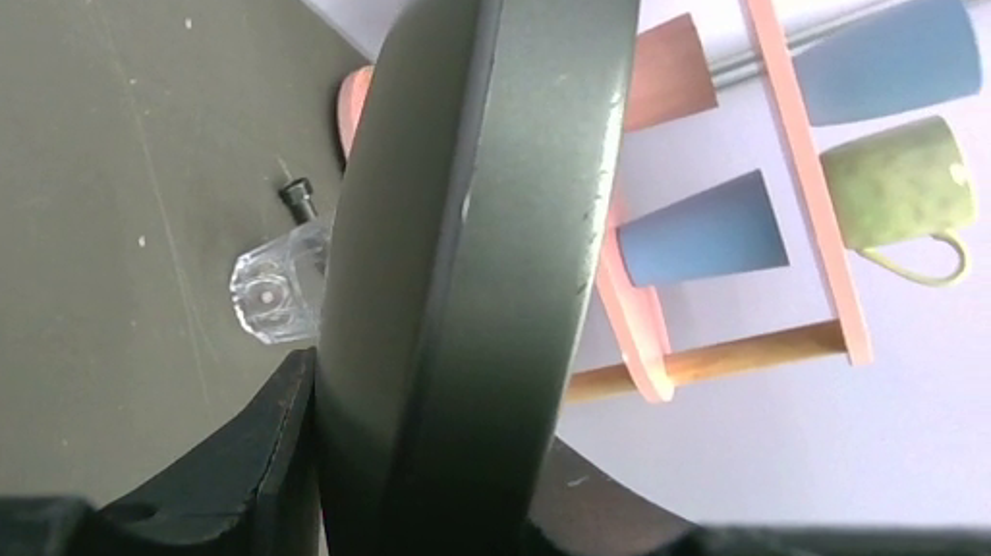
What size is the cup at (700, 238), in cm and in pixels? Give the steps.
Actual size ≈ 12.7 cm
Opposite edges: (625, 261), (773, 217)
Size in the image = sqrt((773 - 625)^2 + (261 - 217)^2) = 154 px
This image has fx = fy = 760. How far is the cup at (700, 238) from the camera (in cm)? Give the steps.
Depth = focal length * actual size / size in the image = 760 * 12.7 / 154 = 62.7 cm
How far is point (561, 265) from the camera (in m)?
0.072
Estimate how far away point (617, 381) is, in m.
0.738
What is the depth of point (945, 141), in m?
0.543
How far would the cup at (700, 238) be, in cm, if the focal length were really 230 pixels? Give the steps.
Depth = focal length * actual size / size in the image = 230 * 12.7 / 154 = 19.0 cm
